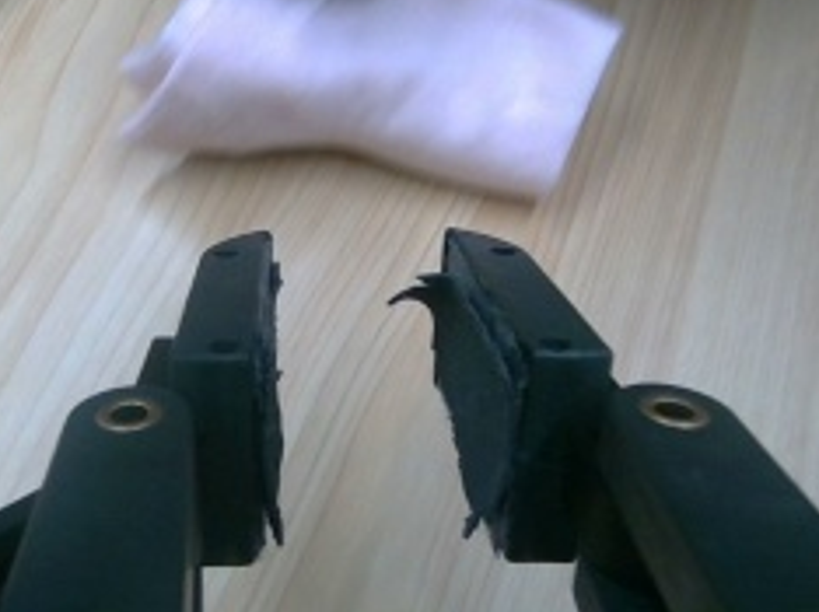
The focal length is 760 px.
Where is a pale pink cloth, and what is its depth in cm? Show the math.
Position in the image: (425, 68)
Opposite edges: (172, 21), (599, 76)
Apparent size = √((599 - 172)² + (76 - 21)²) = 431 px
True size ≈ 9.4 cm
Distance from the camera = focal length · true size / apparent size = 760 · 9.4 / 431 = 16.6 cm
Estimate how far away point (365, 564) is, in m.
0.135
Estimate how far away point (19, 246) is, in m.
0.173
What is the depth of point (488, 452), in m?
0.085
